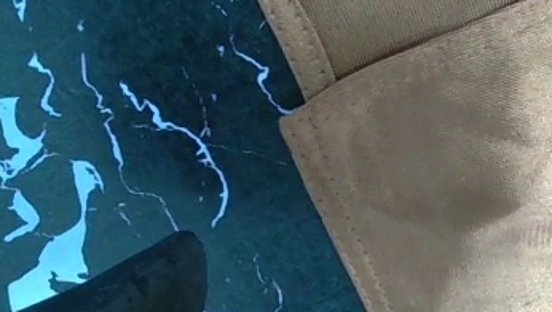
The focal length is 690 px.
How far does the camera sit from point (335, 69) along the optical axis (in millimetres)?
149

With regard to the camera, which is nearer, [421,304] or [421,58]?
[421,58]

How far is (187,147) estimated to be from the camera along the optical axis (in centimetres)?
15.8

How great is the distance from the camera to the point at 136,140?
0.157 meters

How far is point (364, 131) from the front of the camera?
0.514 feet

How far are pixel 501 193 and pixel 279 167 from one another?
0.056m

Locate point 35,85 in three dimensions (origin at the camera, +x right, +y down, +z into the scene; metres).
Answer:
(-0.047, -0.014, 0.149)

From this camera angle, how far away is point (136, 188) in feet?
0.533

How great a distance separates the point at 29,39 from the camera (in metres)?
0.144

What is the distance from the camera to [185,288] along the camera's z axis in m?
0.138

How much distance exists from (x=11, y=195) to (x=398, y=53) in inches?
3.53

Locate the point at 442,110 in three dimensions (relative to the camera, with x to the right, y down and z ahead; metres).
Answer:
(0.038, -0.010, 0.154)

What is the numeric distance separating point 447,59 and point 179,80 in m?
0.057

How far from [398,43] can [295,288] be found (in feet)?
0.230

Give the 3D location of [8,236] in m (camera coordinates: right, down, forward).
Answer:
(-0.059, 0.018, 0.167)

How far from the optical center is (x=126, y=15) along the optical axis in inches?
5.62

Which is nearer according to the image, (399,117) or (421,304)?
(399,117)

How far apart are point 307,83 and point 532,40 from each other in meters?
0.050

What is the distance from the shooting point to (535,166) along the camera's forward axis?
0.537 feet

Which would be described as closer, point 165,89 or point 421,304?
point 165,89
